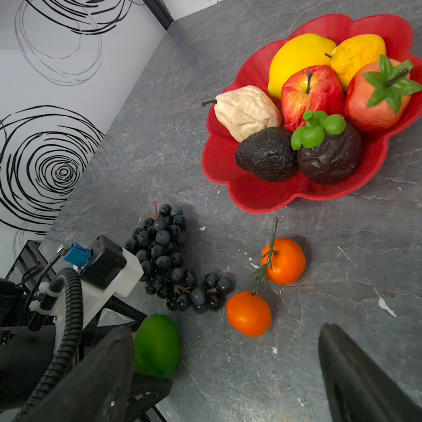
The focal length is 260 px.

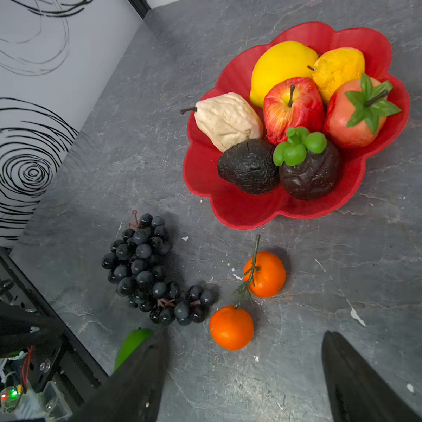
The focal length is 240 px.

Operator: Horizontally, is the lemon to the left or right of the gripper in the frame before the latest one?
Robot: Right
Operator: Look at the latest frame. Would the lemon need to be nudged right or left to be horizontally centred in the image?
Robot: Left
